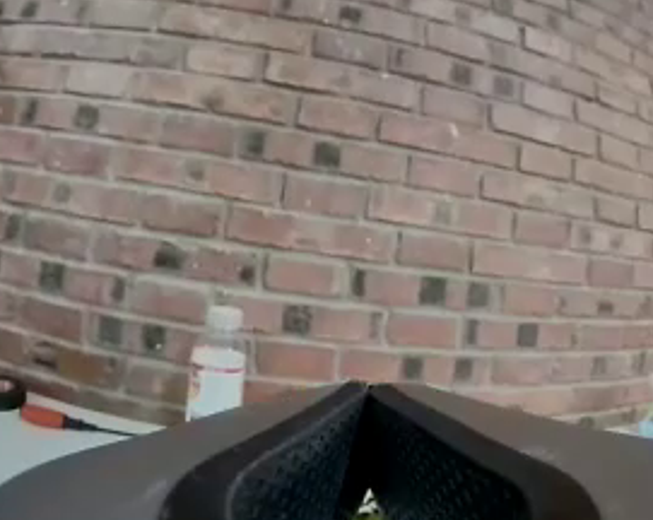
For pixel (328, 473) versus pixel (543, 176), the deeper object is pixel (543, 176).
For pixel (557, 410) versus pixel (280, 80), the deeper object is pixel (557, 410).
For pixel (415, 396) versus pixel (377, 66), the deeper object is pixel (377, 66).
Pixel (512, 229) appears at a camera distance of 53.5 centimetres.
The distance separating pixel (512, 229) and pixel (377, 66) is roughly 33.5 centimetres.
